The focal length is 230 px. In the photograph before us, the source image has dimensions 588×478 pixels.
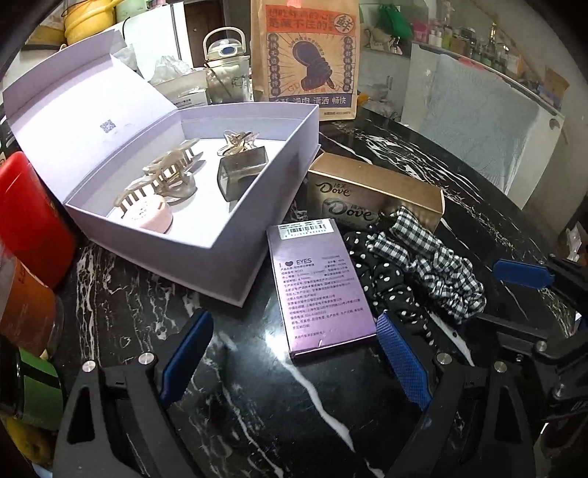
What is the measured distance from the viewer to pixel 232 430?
9.3cm

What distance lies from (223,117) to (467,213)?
1.075ft

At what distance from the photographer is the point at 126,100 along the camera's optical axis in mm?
204

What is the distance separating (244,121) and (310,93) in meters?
0.111

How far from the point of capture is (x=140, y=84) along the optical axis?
0.221 metres

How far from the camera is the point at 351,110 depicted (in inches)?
12.43

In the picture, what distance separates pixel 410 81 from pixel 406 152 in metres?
1.594

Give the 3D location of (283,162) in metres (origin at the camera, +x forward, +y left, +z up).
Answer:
(0.162, 0.007, 0.065)

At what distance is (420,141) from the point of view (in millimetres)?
292

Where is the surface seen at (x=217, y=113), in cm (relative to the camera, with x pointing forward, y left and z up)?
(26.2, 10.6, 19.0)

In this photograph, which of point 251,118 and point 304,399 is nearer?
point 304,399

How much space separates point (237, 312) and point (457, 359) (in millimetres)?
153

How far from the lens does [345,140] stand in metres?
0.280

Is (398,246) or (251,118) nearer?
(398,246)

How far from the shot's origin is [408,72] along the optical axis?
1356 millimetres

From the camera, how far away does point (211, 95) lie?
1.097ft

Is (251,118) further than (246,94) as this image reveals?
No

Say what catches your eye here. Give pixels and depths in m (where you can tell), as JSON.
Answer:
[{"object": "polka-dot scrunchie", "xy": [382, 283], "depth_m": 0.125}, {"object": "flat purple carton", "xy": [316, 283], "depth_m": 0.131}, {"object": "gold Dove box", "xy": [375, 191], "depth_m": 0.139}, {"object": "gingham scrunchie", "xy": [434, 261], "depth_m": 0.122}, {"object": "red canister", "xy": [29, 221]}, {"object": "dark square clip", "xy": [243, 173], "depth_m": 0.176}]
